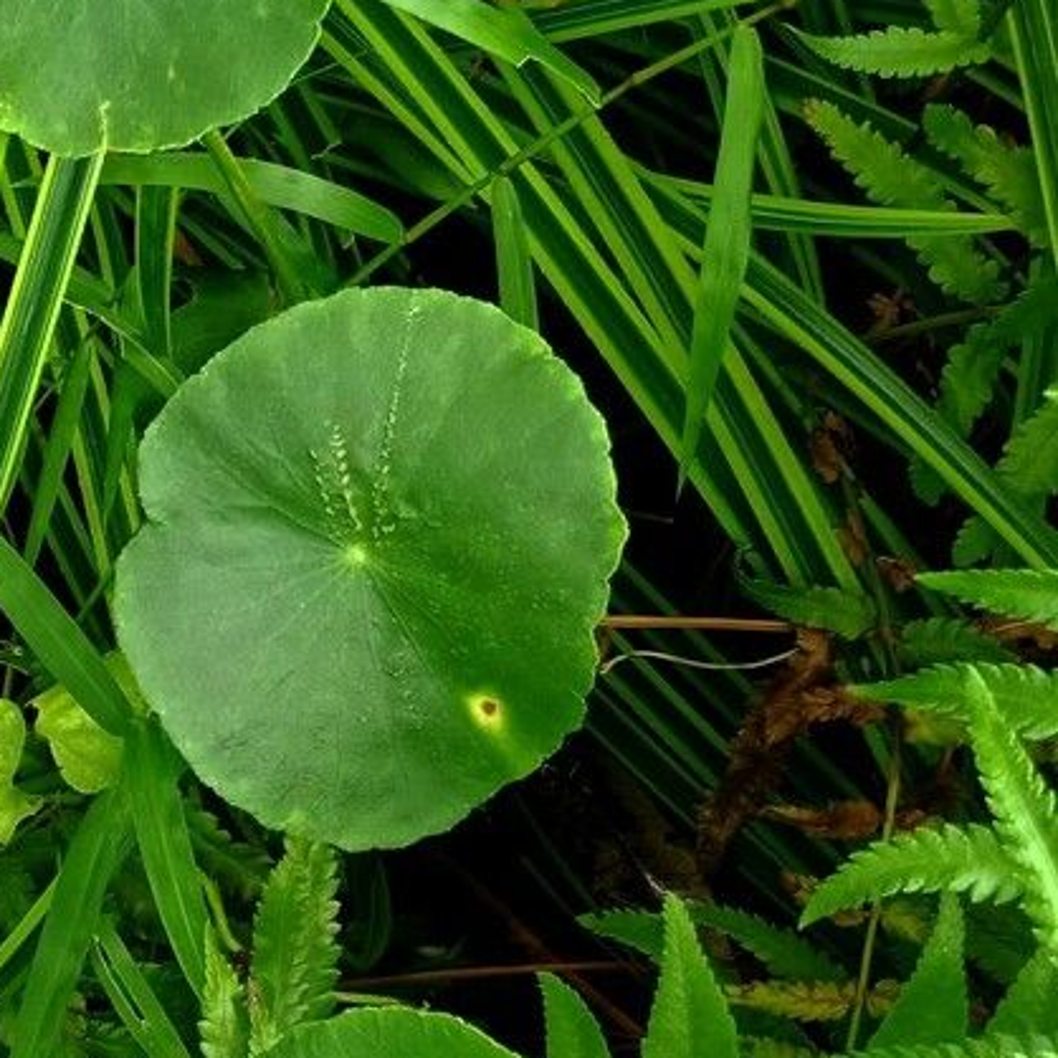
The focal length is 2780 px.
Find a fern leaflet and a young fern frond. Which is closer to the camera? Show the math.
Fern leaflet: at (294, 942), depth ≈ 41.7 cm
Young fern frond: at (920, 869), depth ≈ 36.7 cm
Compare the depths: 36.7 < 41.7
Closer to the camera: young fern frond
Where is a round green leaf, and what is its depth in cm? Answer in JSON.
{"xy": [373, 563], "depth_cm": 41.0}
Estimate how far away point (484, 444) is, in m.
0.405
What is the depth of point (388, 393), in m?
0.406
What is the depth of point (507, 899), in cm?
53.4
